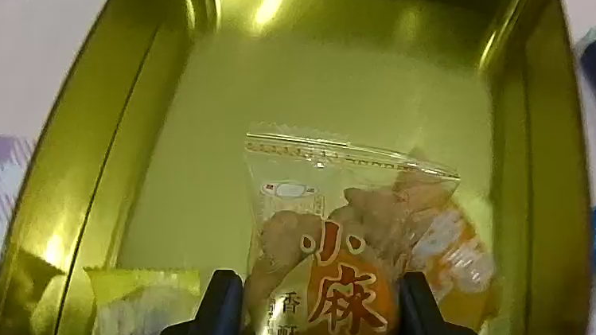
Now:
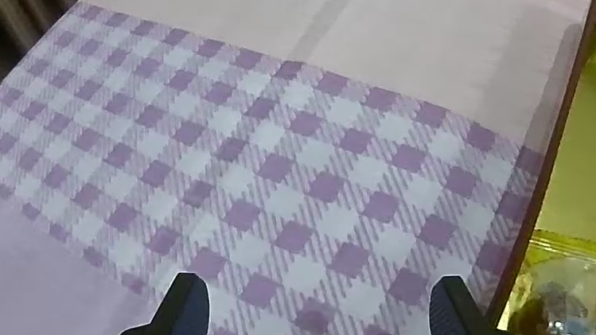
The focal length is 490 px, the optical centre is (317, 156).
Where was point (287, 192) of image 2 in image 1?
out of view
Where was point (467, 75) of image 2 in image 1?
[43, 88]
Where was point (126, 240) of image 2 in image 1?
out of view
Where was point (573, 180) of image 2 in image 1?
[144, 178]
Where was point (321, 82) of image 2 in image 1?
out of view
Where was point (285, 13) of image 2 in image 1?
out of view
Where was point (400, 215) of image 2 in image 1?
out of view
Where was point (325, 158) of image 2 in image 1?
out of view
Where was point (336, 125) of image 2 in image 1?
out of view
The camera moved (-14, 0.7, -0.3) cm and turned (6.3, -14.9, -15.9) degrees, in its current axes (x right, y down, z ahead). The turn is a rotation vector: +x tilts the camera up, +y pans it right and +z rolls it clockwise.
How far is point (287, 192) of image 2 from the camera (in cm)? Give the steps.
In image 1: out of view, so can't triangulate
Estimated depth ≈ 21.4 cm
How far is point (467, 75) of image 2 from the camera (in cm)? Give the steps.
In image 1: (43, 88)
Lens distortion: too large to triangulate
Estimated depth ≈ 24.0 cm
